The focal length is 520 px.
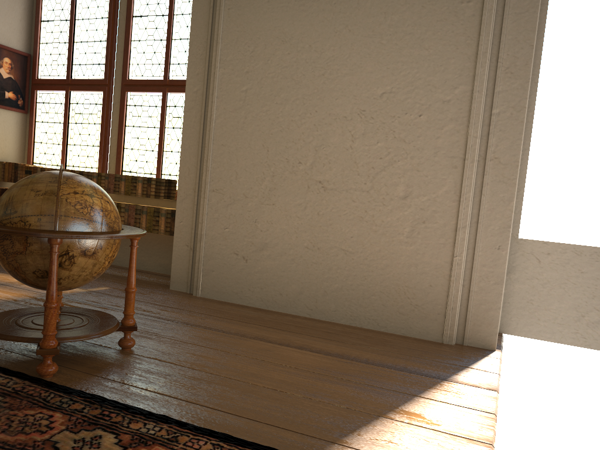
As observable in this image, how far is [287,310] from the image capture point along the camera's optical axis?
6.08 meters

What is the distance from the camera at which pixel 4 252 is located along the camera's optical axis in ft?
11.7

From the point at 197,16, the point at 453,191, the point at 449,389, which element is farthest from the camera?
the point at 197,16

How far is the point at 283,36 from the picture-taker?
599 centimetres

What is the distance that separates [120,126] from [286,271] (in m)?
3.93

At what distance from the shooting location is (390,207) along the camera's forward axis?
18.3ft

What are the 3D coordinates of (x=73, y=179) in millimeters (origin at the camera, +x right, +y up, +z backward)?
(-1647, 406, -3778)

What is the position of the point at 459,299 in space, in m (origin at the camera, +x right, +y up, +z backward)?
(1.65, -0.67, -5.37)

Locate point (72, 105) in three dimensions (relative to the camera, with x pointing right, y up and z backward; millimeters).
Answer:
(-3718, 2123, -8507)

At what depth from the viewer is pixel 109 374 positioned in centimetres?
365

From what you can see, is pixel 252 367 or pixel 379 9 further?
pixel 379 9

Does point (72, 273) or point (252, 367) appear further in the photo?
point (252, 367)

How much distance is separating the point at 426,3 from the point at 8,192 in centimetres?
431

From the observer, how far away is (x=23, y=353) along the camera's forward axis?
3.90m

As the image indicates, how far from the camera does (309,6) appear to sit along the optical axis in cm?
586

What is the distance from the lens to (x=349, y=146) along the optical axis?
5.73 metres

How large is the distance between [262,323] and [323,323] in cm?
71

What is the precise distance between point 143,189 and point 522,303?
5.12 m

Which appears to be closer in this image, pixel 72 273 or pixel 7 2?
pixel 72 273

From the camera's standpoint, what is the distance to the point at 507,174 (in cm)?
522

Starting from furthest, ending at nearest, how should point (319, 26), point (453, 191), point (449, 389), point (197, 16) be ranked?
point (197, 16)
point (319, 26)
point (453, 191)
point (449, 389)

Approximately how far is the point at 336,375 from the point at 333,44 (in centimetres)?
363

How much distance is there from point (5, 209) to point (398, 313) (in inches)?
150
